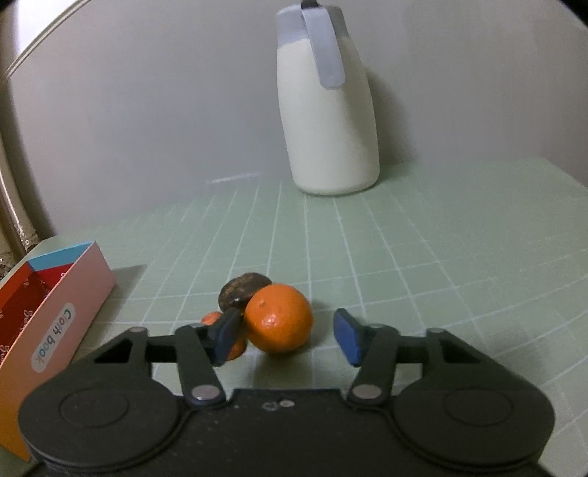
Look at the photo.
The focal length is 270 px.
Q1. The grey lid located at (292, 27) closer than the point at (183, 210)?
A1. yes

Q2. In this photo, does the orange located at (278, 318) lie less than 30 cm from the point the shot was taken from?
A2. yes

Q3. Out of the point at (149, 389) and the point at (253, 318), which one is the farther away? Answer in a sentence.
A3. Between the point at (149, 389) and the point at (253, 318), the more distant from the lens is the point at (253, 318).

